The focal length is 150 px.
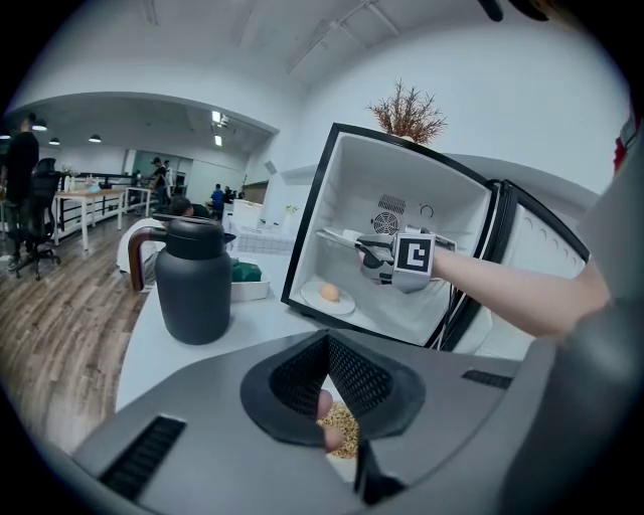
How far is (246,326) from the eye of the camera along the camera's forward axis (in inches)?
12.12

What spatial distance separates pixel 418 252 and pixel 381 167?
0.30 metres

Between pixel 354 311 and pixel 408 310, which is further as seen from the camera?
pixel 408 310

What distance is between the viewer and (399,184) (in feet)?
1.38

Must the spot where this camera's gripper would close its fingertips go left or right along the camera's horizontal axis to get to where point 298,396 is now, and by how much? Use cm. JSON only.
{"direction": "left", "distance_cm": 2.3}

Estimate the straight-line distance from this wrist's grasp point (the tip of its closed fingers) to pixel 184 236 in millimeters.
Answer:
225

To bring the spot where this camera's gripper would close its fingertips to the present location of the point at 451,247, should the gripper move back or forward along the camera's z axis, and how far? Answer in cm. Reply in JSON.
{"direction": "forward", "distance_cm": 11.4}

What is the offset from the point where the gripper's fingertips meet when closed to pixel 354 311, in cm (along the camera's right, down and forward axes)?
(7.6, 9.7, 28.9)

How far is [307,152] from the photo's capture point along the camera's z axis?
1520 mm

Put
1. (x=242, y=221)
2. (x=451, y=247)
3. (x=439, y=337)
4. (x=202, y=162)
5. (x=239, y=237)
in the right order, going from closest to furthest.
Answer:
(x=451, y=247)
(x=439, y=337)
(x=239, y=237)
(x=242, y=221)
(x=202, y=162)

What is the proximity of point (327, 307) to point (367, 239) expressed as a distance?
0.19m

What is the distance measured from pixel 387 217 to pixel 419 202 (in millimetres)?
124

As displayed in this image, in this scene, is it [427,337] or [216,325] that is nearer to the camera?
[216,325]

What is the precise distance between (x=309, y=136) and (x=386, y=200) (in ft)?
5.56

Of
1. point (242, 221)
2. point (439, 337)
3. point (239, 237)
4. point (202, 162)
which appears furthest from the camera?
point (202, 162)

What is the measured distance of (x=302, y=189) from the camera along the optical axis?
1.75 meters

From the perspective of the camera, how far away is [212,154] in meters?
4.08

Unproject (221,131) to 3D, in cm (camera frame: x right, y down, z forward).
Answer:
(-323.2, -397.6, 344.9)

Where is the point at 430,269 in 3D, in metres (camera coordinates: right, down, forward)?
(0.133, 0.016, 0.168)

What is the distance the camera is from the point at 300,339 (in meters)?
0.09

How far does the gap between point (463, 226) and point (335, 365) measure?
0.44 m

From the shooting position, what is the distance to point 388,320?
0.40m

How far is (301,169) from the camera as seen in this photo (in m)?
1.61

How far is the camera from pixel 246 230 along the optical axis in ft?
3.72

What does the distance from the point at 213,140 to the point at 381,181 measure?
6590 mm

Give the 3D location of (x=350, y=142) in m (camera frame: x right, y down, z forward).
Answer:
(0.061, -0.263, 0.298)

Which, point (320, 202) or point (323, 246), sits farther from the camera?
point (323, 246)
